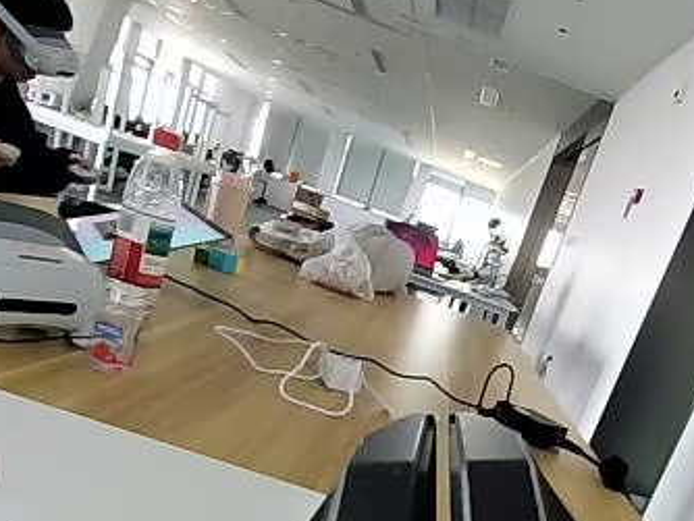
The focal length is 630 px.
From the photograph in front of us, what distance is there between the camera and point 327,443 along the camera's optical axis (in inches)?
23.95

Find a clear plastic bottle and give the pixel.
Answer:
(140, 252)

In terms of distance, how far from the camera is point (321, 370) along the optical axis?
814 millimetres

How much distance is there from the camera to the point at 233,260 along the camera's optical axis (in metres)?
1.317

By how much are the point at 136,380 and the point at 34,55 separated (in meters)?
1.437

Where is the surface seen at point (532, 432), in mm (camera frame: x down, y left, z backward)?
(229, -249, -805)

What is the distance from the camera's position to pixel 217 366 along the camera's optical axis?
738 millimetres

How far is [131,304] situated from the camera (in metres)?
0.688

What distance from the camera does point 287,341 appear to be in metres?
0.932

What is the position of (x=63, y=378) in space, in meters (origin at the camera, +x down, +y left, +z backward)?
(0.105, 0.241, -0.581)

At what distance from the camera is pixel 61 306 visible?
0.658 metres

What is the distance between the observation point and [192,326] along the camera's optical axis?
2.839 ft
